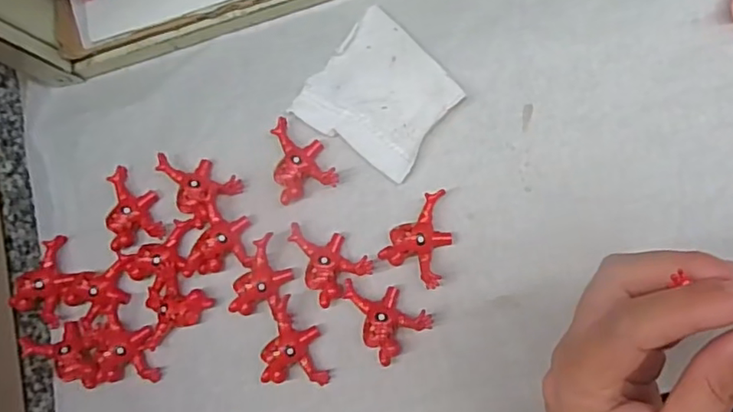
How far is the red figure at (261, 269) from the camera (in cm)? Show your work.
Opposite edges: (270, 234), (231, 312)
Actual span ≈ 4.7 cm
Span in pixels = √((270 - 231)² + (312 - 234)²) = 87 px
Focal length ≈ 580 px
Depth = focal length × actual span / span in pixels = 580 × 4.7 / 87 = 31.3 cm
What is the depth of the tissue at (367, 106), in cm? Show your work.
Opposite edges: (395, 21), (316, 131)
Actual span ≈ 7.5 cm
Span in pixels = √((395 - 316)² + (131 - 21)²) = 135 px
Depth = focal length × actual span / span in pixels = 580 × 7.5 / 135 = 32.2 cm
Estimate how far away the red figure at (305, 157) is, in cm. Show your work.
Opposite edges: (276, 123), (304, 194)
Actual span ≈ 4.2 cm
Span in pixels = √((304 - 276)² + (194 - 123)²) = 76 px
Depth = focal length × actual span / span in pixels = 580 × 4.2 / 76 = 32.1 cm
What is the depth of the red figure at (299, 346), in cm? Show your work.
Opposite edges: (277, 294), (277, 384)
Actual span ≈ 4.7 cm
Span in pixels = 384 - 294 = 90 px
Depth = focal length × actual span / span in pixels = 580 × 4.7 / 90 = 30.3 cm
